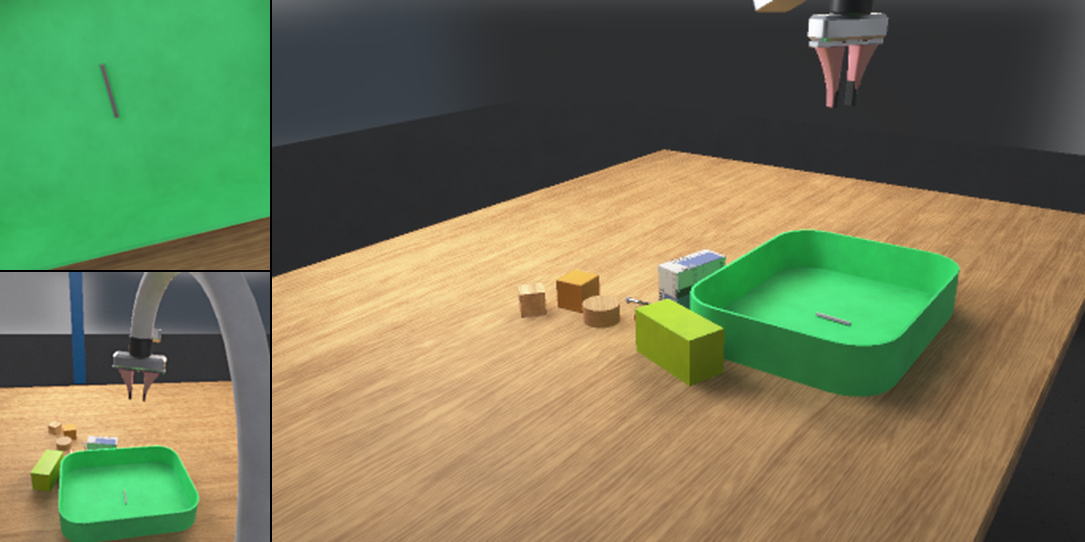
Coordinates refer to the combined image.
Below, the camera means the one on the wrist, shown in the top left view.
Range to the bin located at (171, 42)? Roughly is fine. 15 inches
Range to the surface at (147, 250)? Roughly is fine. 18 inches
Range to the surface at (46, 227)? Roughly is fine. 18 inches
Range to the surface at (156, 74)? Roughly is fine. 15 inches
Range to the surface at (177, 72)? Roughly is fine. 15 inches
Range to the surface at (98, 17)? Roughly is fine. 14 inches
